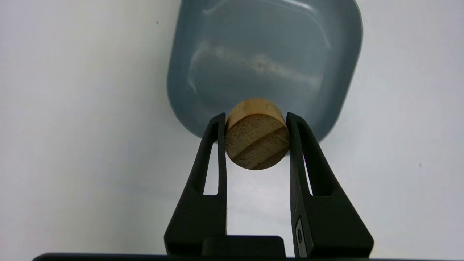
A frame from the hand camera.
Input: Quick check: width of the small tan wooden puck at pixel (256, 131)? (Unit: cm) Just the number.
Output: 3.0
